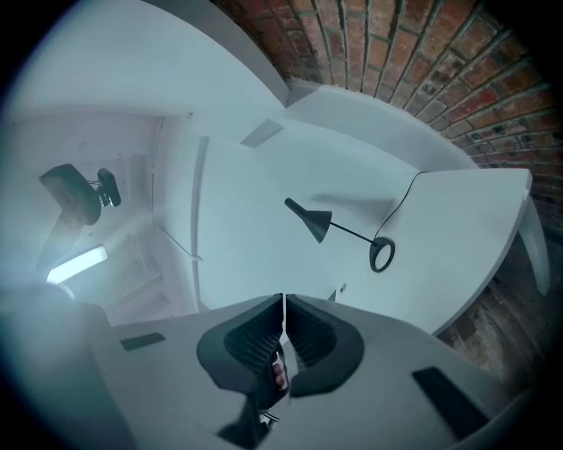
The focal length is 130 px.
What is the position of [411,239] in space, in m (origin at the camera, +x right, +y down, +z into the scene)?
(0.394, 0.043, 0.311)

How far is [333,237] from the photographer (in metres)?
0.71

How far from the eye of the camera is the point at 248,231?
0.93 metres

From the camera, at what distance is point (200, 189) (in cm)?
102.8

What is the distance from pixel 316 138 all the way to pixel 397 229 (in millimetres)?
553

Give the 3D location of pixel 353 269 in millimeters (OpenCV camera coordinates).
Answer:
(401, 247, 678)

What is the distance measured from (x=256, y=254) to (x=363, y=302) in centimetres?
73.0

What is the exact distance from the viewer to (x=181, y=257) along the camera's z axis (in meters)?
1.41

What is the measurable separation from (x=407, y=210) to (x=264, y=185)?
0.72 meters

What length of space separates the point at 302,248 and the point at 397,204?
0.55m

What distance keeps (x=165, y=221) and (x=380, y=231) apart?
80.09 inches

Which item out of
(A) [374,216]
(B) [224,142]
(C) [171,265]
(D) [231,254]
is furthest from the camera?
(C) [171,265]

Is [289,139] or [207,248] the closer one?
[289,139]

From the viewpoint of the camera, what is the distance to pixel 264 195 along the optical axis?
2.655 feet

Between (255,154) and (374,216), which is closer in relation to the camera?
(374,216)

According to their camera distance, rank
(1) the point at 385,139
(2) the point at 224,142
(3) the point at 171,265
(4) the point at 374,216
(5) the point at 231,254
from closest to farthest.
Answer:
1. (1) the point at 385,139
2. (4) the point at 374,216
3. (2) the point at 224,142
4. (5) the point at 231,254
5. (3) the point at 171,265

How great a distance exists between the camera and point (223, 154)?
0.85 m

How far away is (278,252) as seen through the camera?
87.7 centimetres

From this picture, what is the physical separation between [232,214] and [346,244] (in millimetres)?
774

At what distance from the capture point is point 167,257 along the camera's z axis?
1657 millimetres

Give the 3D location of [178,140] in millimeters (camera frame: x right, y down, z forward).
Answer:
(-917, -750, 927)

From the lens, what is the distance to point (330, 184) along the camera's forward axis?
643 mm

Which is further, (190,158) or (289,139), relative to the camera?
(190,158)
